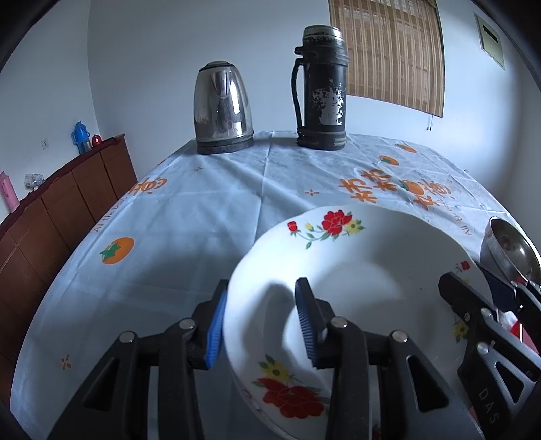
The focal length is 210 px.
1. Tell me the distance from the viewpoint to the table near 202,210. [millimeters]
282 mm
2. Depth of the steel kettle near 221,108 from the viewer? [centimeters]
43.3 cm
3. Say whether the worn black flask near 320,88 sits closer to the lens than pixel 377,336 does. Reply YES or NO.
NO
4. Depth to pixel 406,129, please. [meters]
1.411 m
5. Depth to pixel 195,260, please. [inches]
8.2 in
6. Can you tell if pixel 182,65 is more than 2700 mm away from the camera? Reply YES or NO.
NO
